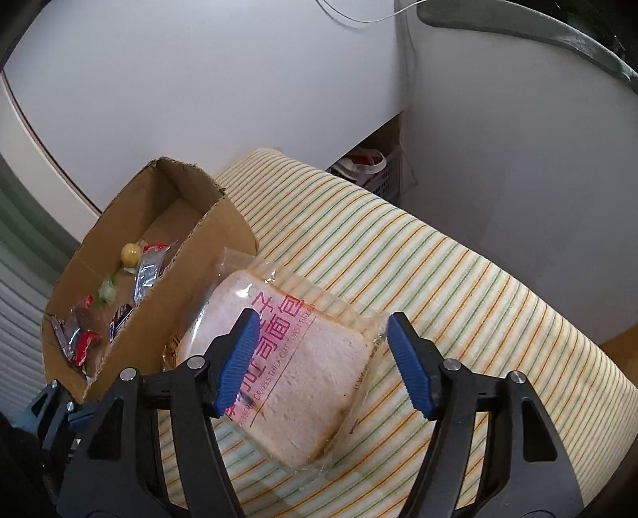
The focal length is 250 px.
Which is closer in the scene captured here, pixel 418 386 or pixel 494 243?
pixel 418 386

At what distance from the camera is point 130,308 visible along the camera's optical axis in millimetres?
151

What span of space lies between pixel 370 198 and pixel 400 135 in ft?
1.61

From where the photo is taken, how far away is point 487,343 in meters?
0.11

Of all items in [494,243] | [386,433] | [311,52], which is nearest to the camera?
[386,433]

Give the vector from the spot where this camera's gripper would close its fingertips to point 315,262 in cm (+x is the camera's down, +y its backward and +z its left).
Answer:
(-2.9, -3.8, 0.4)

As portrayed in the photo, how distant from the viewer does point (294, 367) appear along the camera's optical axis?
99mm

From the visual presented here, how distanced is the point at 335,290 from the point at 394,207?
0.08 m

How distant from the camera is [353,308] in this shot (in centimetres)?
14.3

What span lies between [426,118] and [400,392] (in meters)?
0.58

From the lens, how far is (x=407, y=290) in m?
0.14

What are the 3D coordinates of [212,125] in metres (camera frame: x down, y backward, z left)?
(-0.149, -0.244, 0.126)

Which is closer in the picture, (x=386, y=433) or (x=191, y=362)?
(x=191, y=362)

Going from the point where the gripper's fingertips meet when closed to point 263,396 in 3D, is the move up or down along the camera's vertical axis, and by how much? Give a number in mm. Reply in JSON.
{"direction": "down", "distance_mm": 29}

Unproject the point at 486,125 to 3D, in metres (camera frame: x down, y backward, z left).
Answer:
(-0.265, -0.378, -0.350)

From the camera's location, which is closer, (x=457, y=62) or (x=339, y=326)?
(x=339, y=326)

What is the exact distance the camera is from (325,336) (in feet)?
0.34

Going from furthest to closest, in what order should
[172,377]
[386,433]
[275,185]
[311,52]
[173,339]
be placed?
[311,52] > [275,185] > [173,339] > [386,433] > [172,377]

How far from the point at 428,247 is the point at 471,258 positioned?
1.25 inches

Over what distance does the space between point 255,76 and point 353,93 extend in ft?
0.66

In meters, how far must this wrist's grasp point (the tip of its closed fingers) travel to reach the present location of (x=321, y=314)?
0.02

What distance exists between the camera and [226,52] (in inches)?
7.67

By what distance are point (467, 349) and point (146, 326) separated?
0.18 meters

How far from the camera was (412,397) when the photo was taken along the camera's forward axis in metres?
0.07

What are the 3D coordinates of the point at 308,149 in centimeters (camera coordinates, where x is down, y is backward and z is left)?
(-16.8, -37.9, 1.7)

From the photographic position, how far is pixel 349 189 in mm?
199

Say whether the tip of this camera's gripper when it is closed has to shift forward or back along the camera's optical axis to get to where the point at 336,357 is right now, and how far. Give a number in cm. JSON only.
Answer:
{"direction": "back", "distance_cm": 3.1}
